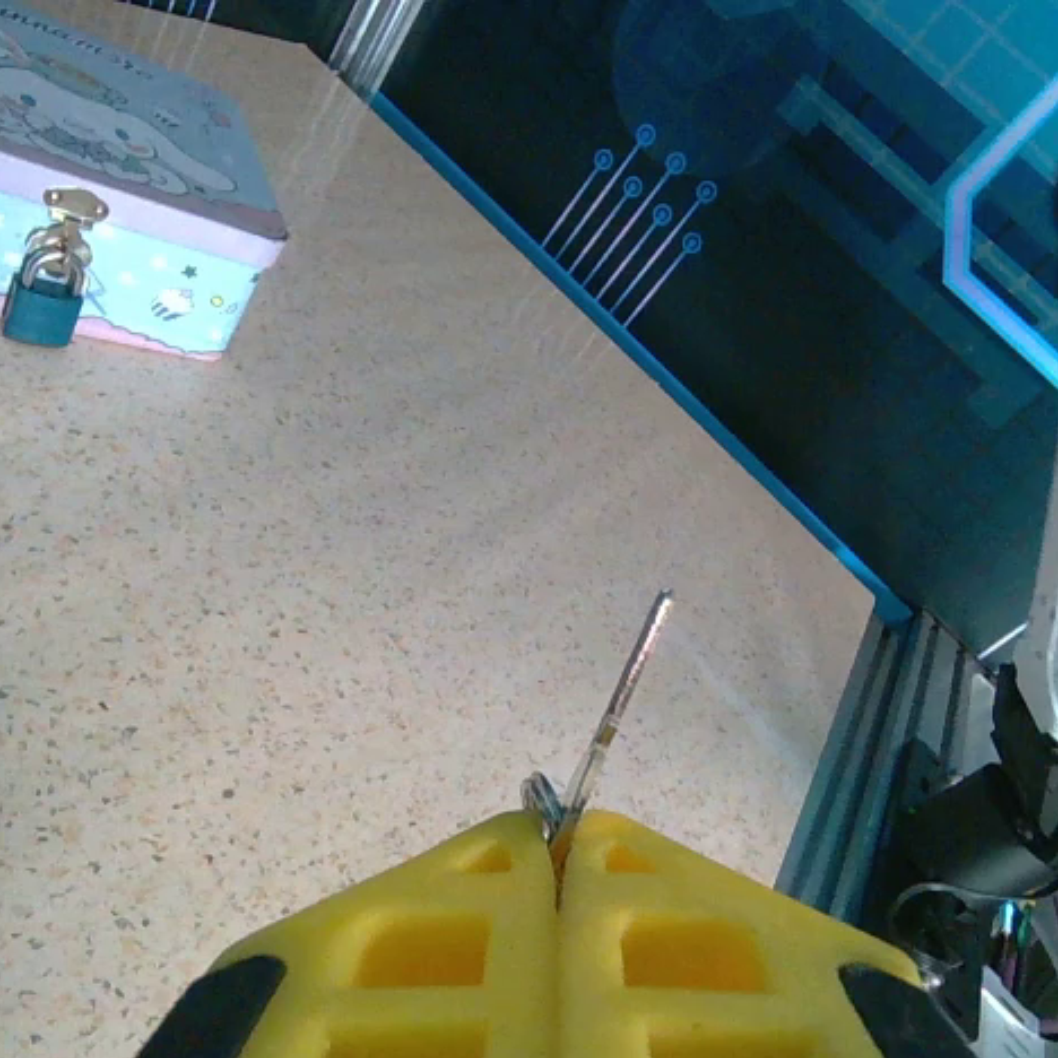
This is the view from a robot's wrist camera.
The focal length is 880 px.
Quick one: depth of the padlock at pixel (x=41, y=306)?
35.1 cm
